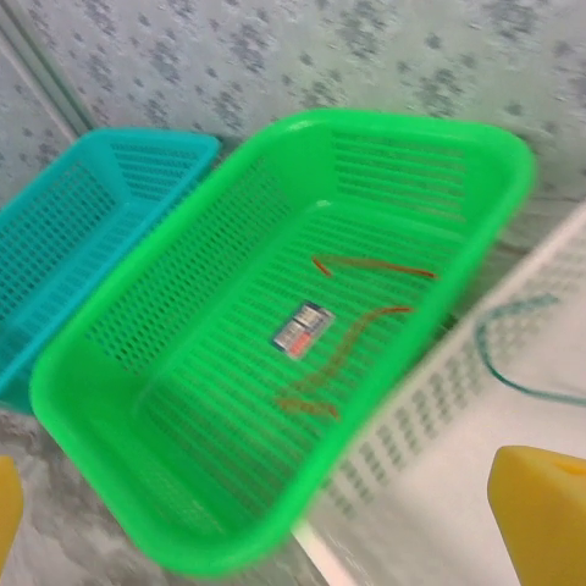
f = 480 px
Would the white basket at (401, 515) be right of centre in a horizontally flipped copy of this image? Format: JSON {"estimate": "no"}
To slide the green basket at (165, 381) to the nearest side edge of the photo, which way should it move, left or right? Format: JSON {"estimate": "left"}
